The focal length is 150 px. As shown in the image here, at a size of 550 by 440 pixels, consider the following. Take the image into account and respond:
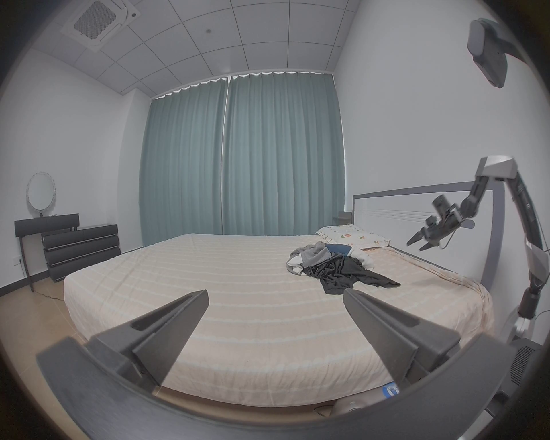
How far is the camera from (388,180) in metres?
0.994

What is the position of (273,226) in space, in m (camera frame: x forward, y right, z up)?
(2.002, -0.016, -0.090)

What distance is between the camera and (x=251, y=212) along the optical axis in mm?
1997

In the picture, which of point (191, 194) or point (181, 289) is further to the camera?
point (191, 194)

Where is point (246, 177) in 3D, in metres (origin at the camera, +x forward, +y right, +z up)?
(1.951, -0.375, 0.571)

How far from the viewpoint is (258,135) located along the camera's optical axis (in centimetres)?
188.3

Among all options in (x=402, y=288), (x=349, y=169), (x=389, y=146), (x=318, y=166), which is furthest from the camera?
(x=318, y=166)

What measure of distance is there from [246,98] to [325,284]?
98.68 inches

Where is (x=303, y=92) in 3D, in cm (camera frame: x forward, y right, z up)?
(178.0, 43.7, 191.4)

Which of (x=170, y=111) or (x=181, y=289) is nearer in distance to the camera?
(x=181, y=289)

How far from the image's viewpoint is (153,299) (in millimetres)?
413

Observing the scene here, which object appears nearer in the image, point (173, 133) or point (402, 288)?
point (402, 288)

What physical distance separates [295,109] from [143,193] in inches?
110.22

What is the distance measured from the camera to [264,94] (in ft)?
5.936

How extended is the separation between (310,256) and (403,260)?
25.55 inches

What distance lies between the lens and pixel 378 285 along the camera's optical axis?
517 millimetres

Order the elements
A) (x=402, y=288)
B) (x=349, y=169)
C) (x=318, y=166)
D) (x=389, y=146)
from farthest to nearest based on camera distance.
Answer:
(x=318, y=166), (x=349, y=169), (x=389, y=146), (x=402, y=288)

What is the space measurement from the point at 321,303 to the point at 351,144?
6.039ft

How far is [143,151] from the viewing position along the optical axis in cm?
195.8

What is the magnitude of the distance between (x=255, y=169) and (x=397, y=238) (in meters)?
1.753

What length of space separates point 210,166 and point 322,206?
1665 millimetres

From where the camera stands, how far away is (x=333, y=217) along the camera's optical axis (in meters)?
1.983

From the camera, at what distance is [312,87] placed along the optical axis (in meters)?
1.763
